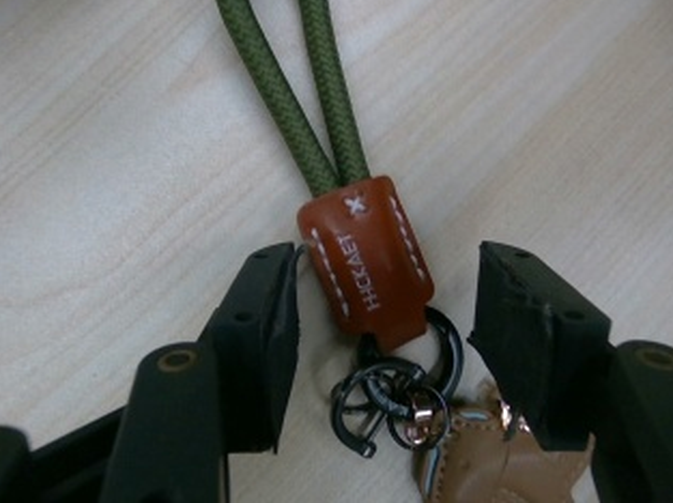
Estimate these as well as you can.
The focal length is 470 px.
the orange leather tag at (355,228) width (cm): 2.3
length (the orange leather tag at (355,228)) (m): 0.039
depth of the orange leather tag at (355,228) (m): 0.103
